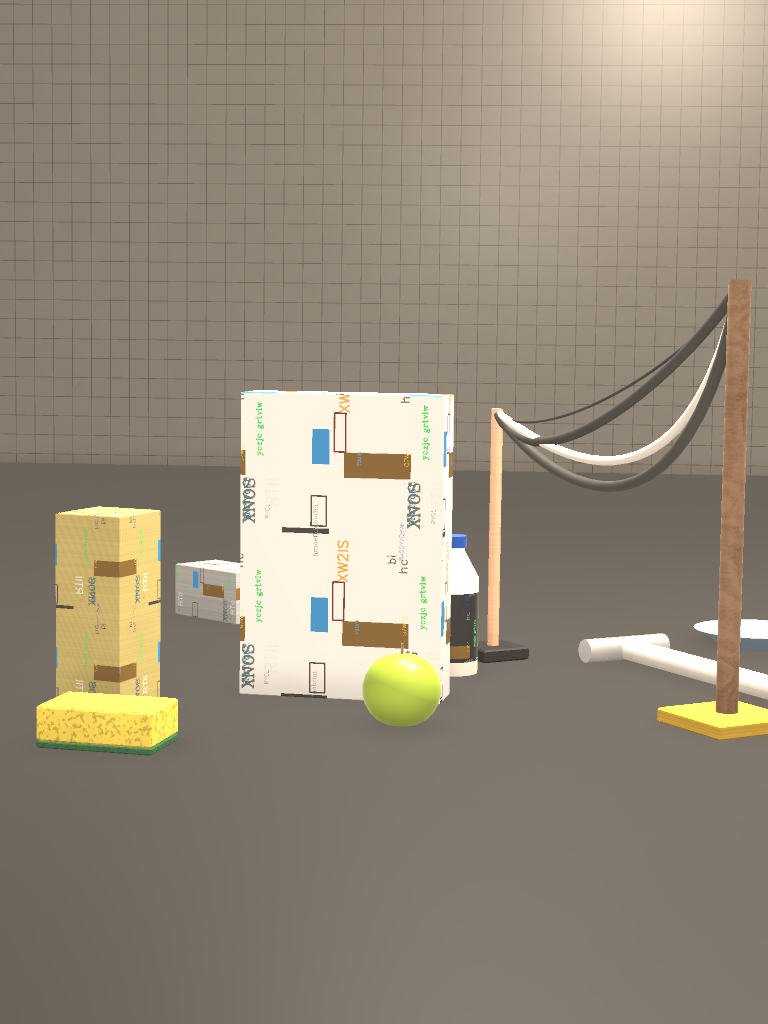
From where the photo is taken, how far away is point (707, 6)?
485.6 centimetres

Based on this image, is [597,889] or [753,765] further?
[753,765]

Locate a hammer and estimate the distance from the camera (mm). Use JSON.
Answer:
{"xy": [666, 660], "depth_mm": 2118}

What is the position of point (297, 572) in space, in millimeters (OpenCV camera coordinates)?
(-89, 62, 1953)

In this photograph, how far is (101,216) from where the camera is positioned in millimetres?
5022

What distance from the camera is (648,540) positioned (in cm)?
343.7

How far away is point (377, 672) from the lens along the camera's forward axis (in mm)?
1808

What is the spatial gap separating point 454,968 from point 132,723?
616mm

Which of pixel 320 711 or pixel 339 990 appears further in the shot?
pixel 320 711

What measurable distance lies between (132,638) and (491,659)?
52.9 cm

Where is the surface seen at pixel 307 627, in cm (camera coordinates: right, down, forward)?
(-7.9, 11.9, 195.6)

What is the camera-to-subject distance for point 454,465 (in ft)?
16.467

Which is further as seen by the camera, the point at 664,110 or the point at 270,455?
the point at 664,110

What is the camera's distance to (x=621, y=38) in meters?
4.880

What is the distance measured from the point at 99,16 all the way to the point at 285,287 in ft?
2.812

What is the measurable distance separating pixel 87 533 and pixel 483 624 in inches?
31.54

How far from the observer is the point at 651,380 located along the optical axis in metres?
1.919

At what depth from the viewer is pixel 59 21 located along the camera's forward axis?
196.05 inches
